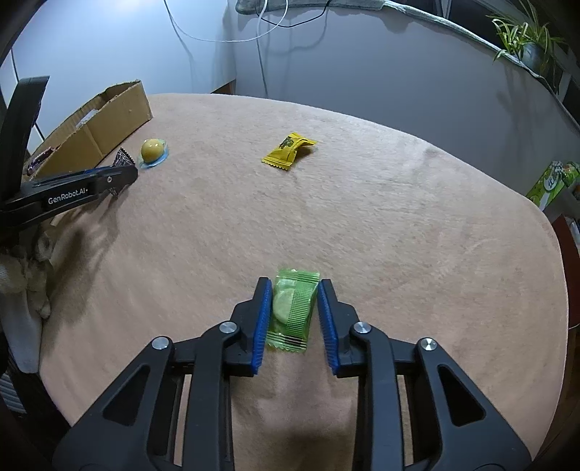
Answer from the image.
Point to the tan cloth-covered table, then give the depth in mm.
(399, 225), 149mm

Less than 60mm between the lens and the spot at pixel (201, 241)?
nope

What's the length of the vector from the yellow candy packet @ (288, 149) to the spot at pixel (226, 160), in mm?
56mm

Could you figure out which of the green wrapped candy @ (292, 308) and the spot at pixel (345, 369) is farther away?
the green wrapped candy @ (292, 308)

